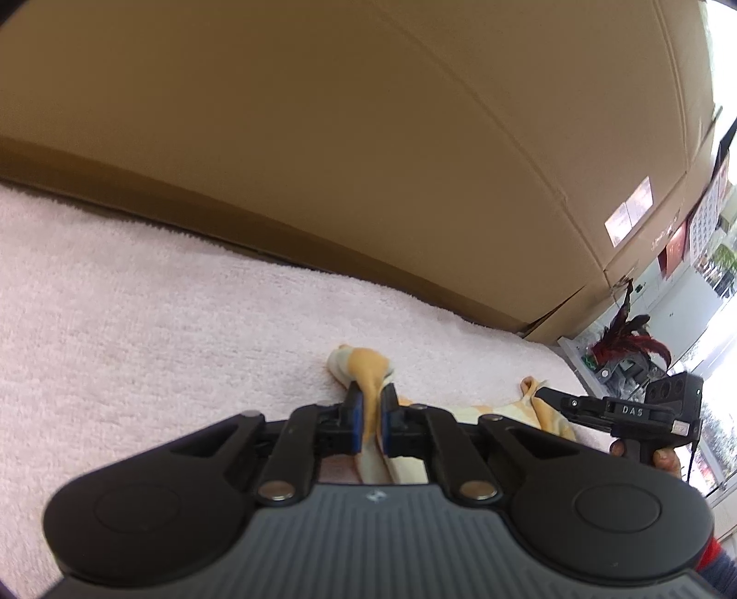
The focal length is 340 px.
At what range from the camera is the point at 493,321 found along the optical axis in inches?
16.26

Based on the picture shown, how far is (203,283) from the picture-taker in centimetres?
15.6

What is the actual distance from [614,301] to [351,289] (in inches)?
24.27

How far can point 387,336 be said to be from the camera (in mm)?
223

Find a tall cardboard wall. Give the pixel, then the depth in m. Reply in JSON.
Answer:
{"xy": [368, 161], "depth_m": 0.198}

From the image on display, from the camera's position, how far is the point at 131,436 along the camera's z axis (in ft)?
0.285

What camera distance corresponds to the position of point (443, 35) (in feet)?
0.485

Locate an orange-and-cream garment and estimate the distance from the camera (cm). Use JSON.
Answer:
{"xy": [363, 363], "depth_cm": 14.6}

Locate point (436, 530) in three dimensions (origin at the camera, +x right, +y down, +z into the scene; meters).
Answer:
(0.010, 0.038, 0.049)

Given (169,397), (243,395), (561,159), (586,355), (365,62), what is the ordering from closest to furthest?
1. (169,397)
2. (243,395)
3. (365,62)
4. (561,159)
5. (586,355)

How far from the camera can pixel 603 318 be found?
24.11 inches

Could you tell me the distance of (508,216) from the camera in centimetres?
27.1

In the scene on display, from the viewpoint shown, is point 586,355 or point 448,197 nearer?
point 448,197

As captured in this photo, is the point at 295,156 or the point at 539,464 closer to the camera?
the point at 539,464

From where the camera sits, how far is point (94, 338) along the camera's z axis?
98mm

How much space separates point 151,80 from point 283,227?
12.9cm

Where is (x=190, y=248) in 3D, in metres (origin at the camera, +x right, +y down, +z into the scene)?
(-0.101, -0.031, 0.165)

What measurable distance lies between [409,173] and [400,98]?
5.3 centimetres
